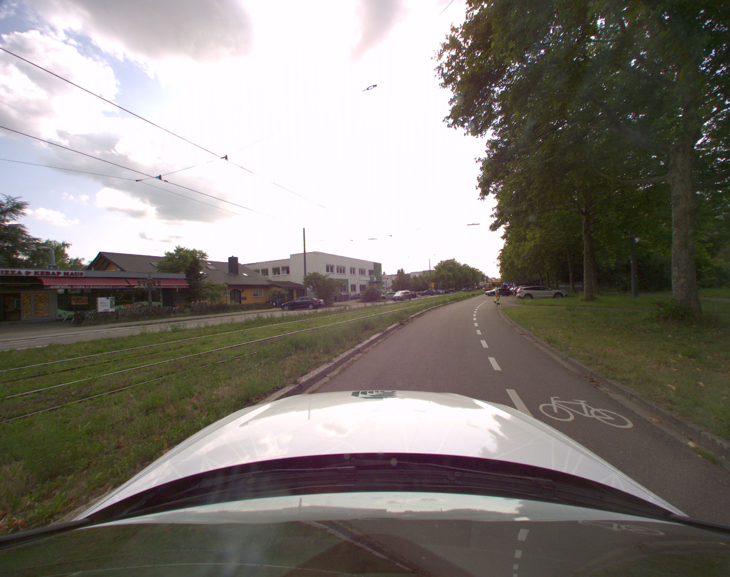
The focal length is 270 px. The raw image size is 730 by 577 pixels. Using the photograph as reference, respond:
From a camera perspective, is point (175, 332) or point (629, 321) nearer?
point (629, 321)

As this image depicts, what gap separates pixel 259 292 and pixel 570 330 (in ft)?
135

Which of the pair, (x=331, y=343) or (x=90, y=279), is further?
(x=90, y=279)

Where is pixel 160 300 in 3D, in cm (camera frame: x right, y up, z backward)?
(-2102, -133, -2745)

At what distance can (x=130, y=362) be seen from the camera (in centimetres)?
678

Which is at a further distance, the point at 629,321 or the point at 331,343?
the point at 629,321

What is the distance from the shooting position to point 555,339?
23.0ft

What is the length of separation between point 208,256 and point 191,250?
182 cm

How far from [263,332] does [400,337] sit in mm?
5752

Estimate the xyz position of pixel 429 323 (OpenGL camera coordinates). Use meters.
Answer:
(2.57, -1.56, -11.90)

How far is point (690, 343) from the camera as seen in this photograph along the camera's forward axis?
19.5ft

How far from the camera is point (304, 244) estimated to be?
3955 centimetres

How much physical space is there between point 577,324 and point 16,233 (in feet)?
192

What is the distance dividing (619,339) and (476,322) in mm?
5325

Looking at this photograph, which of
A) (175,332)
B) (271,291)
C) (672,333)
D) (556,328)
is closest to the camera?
(672,333)

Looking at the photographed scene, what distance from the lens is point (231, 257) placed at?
136ft

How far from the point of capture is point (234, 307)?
29.5 m

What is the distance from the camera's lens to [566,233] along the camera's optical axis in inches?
1013

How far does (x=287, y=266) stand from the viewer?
5336 cm

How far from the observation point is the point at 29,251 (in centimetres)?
3621

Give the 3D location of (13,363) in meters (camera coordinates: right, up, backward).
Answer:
(-8.88, -1.88, -6.80)

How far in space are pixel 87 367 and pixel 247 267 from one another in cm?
4454

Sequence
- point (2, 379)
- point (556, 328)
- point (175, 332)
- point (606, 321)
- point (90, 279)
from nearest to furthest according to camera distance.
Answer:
point (2, 379) → point (556, 328) → point (606, 321) → point (175, 332) → point (90, 279)
